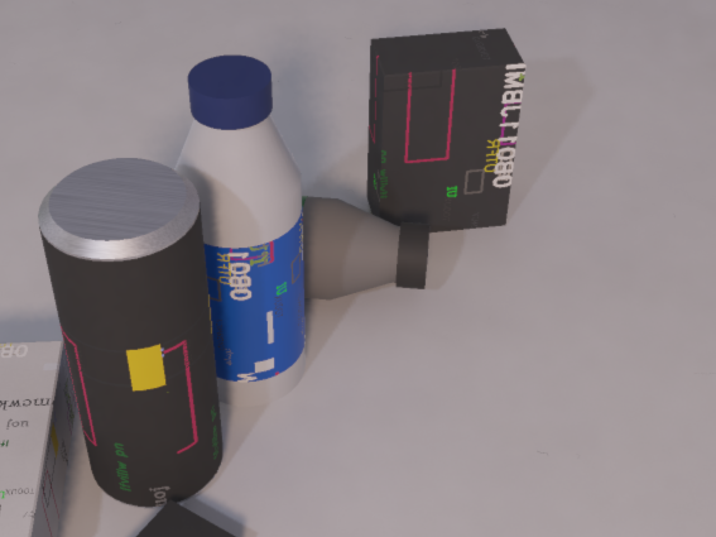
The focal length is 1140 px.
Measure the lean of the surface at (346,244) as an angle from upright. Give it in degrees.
44
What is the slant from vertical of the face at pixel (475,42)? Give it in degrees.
90
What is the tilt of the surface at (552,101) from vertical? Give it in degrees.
90
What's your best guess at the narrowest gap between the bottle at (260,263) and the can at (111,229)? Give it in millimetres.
13
